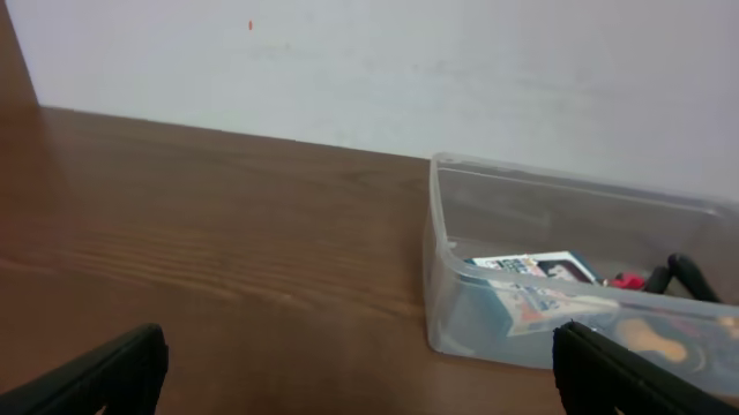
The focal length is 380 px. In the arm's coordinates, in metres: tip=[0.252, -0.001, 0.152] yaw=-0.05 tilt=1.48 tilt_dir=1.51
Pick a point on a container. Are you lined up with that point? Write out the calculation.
Container: at (509, 209)
Where the gripper would land if lowered vertically: below the picture
Gap right in the picture ~ 0.172 m
Gap up in the picture ~ 0.289 m
Picture right, in the arm's axes = (cos(yaw), sin(yaw)) = (cos(-0.05), sin(-0.05)) = (0.999, -0.050)
Picture up, in the arm's axes = (-sin(yaw), cos(yaw)) = (0.050, 0.999)
Move = gap right * picture right + gap up * picture up = 0.172 * (0.999, -0.050) + 0.289 * (0.050, 0.999) = (0.186, 0.280) m
Goal = tip + move = (0.252, -0.001) + (0.186, 0.280) = (0.438, 0.279) m
Length of the move = sqrt(0.186**2 + 0.280**2) = 0.336 m
Lined up (within 0.02 m)? 0.336 >= 0.02, so no
